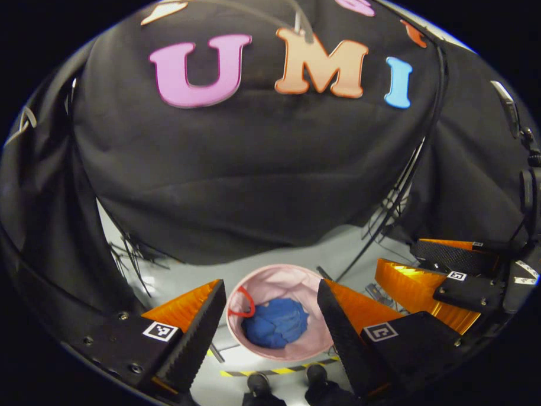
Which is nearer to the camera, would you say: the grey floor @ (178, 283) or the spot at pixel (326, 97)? The spot at pixel (326, 97)
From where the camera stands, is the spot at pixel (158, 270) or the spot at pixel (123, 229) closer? The spot at pixel (123, 229)
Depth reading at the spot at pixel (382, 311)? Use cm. Around 8.9 centimetres
